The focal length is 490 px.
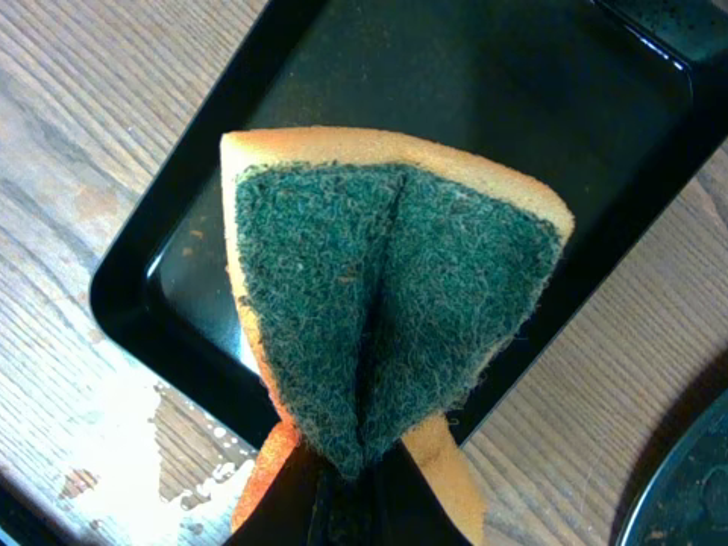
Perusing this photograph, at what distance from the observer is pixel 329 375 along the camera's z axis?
0.234 feet

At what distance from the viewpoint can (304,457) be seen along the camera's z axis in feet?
0.249

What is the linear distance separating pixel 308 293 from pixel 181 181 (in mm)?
196

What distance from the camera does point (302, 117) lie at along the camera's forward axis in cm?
25.1

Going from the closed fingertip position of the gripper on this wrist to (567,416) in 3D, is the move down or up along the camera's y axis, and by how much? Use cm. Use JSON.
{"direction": "down", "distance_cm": 4.2}

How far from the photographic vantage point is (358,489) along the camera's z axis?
74mm

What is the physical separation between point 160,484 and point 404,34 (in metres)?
0.285

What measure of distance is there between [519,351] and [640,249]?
3.24 inches

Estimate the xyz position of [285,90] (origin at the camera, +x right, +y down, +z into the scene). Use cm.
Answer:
(-4.0, -9.3, 25.0)

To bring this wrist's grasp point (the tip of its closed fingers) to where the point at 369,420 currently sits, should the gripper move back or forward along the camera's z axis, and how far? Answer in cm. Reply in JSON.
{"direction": "back", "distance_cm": 2.0}

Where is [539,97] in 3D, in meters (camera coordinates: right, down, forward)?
(0.085, -0.085, 0.240)

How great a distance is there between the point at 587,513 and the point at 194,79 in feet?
1.026

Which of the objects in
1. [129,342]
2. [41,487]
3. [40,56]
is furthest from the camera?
[41,487]

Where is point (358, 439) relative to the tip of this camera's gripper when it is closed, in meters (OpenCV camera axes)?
(0.003, -0.009, -0.021)

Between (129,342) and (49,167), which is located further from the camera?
(49,167)

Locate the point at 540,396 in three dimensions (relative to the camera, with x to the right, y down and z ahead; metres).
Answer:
(0.093, 0.065, 0.262)

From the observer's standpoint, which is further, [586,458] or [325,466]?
[586,458]

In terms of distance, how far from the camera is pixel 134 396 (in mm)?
281

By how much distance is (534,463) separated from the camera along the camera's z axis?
0.874 feet

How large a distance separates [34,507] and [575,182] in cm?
36.6

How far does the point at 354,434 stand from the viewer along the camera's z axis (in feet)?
0.239

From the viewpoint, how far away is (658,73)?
23.4cm

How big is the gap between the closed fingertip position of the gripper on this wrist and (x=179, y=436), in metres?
0.222

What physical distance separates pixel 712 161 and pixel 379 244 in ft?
0.795

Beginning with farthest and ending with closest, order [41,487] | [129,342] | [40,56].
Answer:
1. [41,487]
2. [40,56]
3. [129,342]

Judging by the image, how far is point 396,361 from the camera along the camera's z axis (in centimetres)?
7.4

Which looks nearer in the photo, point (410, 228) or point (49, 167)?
point (410, 228)
